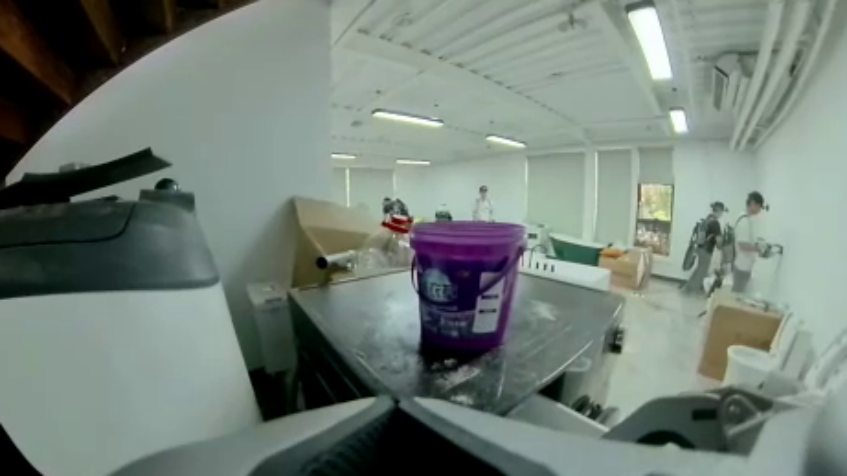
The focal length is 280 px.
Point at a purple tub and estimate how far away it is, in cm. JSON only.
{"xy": [467, 261], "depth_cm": 32.2}
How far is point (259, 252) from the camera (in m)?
1.405
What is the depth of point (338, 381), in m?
0.359
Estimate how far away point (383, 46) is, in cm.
214.1
